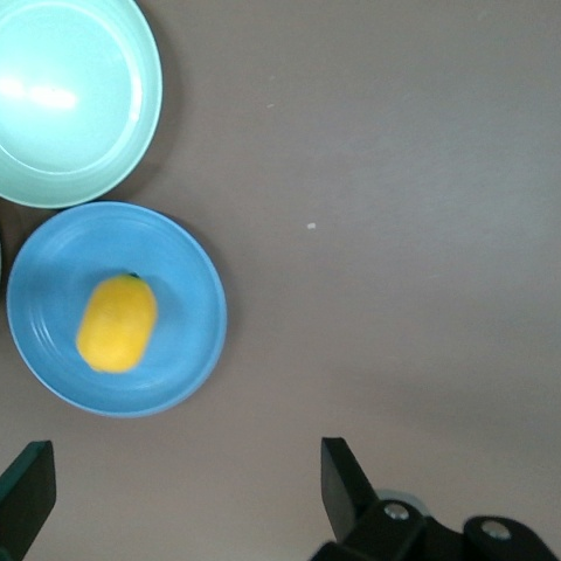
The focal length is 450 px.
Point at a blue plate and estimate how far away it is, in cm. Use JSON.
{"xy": [94, 242], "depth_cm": 40.3}
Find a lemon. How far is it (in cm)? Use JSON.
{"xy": [119, 316], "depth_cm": 36.1}
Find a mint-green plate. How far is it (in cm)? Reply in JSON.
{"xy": [44, 88], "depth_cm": 37.8}
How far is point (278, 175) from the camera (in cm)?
39.0
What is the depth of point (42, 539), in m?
0.488
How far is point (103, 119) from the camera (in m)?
0.378
